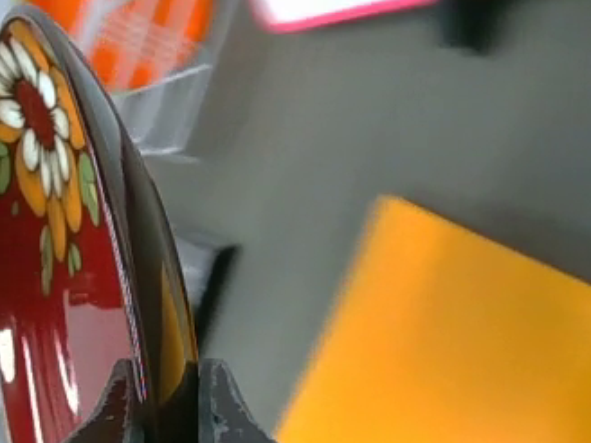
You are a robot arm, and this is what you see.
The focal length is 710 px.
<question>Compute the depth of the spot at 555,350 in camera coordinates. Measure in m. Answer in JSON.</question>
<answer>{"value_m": 0.25}</answer>
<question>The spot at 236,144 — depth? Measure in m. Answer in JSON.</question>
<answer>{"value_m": 0.51}</answer>
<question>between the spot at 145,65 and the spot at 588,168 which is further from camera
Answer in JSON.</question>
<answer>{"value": "spot at 145,65"}</answer>
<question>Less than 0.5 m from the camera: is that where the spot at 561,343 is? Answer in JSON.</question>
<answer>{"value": true}</answer>
